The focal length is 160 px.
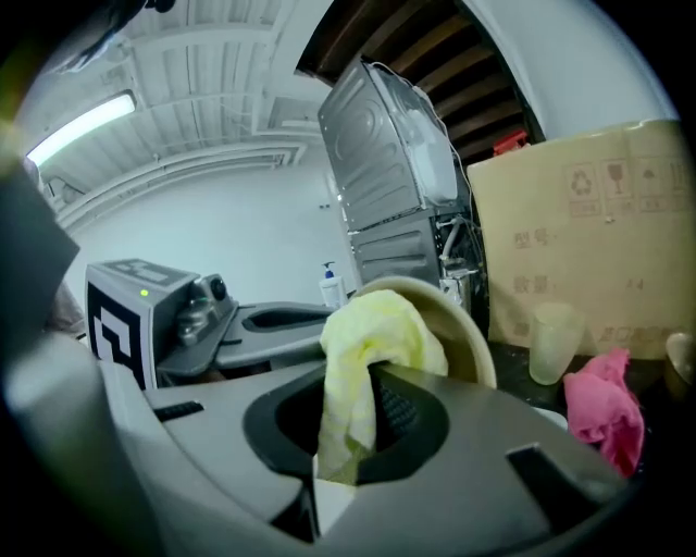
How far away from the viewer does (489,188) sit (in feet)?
0.618

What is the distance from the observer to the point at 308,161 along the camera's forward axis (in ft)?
6.875

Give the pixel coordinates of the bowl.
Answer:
(462,321)

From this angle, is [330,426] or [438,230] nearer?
[330,426]

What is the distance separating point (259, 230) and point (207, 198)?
756 mm

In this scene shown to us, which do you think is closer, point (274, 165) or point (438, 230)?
point (438, 230)

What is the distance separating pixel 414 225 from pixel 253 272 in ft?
6.159

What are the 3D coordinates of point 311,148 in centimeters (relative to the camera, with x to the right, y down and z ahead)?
(-57.1, -191.8, 207.8)

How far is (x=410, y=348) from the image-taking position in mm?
95

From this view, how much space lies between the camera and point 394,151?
527mm

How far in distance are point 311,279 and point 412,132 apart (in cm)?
198.2

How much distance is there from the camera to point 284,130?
4.382 feet

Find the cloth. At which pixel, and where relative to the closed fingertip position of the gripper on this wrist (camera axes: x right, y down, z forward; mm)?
(370, 354), offset (19, -9, -19)

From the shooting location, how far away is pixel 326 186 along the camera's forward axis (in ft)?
7.449

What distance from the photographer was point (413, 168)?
0.512 m

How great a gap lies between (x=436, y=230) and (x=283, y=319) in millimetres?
591

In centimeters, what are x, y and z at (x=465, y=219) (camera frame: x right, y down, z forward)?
(53.9, -26.2, 64.6)

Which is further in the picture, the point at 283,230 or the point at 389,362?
the point at 283,230

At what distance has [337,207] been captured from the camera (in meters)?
2.384
